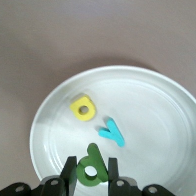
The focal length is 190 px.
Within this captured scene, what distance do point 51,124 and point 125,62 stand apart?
10.8cm

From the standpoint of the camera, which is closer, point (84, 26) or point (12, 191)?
point (12, 191)

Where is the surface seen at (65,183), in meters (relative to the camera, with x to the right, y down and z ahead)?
(-0.021, 0.055, 0.124)

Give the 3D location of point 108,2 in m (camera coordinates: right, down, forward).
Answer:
(0.011, -0.093, 0.184)

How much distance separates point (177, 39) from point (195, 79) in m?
0.05

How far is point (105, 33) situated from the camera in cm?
19.3

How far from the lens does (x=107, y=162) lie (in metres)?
0.23

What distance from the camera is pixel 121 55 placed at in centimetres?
19.8

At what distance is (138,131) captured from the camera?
21.8 cm

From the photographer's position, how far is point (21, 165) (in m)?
0.26

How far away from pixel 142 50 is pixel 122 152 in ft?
0.40

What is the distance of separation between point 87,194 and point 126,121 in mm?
115

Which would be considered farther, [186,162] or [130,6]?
[186,162]

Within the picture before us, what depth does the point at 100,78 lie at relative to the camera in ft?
0.64

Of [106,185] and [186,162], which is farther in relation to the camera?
[106,185]

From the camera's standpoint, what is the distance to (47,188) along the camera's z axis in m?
0.11

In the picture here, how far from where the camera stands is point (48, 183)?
11.8 cm
